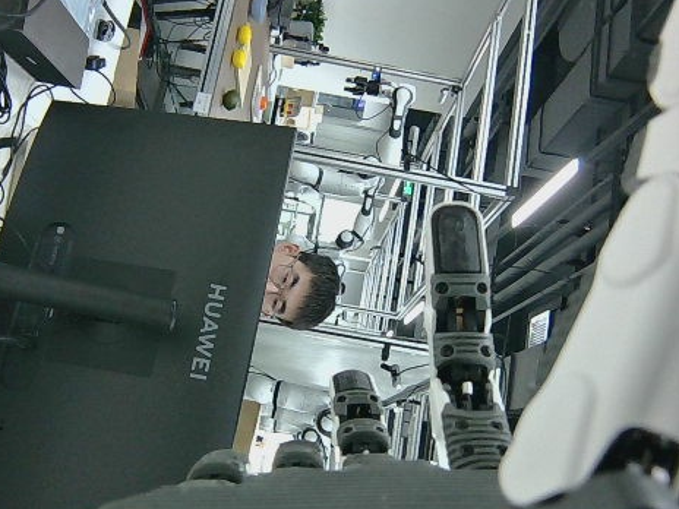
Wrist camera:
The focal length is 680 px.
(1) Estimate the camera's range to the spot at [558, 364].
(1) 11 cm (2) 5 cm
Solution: 1
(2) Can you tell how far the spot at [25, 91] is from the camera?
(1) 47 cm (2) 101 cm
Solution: 2
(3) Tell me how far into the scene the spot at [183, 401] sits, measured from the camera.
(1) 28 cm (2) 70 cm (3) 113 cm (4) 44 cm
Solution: 2
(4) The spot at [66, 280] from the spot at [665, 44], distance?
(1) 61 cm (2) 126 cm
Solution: 1
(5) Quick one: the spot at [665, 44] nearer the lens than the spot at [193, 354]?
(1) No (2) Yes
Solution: 2
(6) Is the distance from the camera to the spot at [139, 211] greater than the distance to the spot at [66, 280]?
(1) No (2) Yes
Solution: 2
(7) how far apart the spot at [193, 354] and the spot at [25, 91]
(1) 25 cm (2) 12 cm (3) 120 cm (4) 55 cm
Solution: 4
